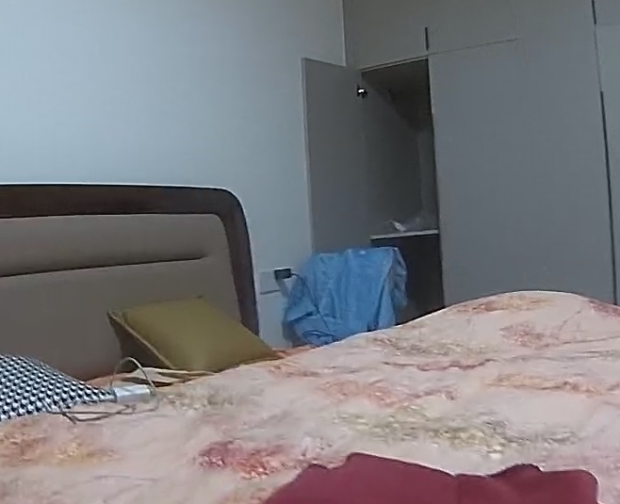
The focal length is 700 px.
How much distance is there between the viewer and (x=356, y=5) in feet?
12.070

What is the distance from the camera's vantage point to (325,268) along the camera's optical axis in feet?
10.265

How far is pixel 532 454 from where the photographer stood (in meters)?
0.712

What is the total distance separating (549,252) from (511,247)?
0.613ft

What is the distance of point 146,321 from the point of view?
2.028m

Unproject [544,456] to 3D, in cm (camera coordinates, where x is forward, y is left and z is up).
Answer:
(69.7, -24.7, -21.4)

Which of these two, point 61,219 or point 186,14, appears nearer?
point 61,219

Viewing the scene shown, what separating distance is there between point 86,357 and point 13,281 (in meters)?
0.303

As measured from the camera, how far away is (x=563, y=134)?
3.035 meters

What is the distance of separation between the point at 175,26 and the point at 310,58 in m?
0.880

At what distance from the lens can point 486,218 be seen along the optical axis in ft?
10.661

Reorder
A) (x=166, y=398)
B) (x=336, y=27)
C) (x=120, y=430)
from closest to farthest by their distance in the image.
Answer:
1. (x=120, y=430)
2. (x=166, y=398)
3. (x=336, y=27)

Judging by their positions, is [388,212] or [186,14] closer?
[186,14]

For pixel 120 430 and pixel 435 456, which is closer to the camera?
pixel 435 456

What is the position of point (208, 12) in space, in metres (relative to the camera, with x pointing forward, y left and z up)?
(2.887, 0.456, 1.027)

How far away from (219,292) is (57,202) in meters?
0.682

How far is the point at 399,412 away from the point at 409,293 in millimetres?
2570

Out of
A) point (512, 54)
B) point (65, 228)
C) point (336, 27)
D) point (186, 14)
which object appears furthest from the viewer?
point (336, 27)

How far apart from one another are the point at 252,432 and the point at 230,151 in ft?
6.964

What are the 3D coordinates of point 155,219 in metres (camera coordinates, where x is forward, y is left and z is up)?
(2.288, 0.505, 0.119)

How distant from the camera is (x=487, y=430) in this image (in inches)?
32.28

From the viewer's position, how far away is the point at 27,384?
1.373m

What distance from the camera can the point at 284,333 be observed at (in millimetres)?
3119
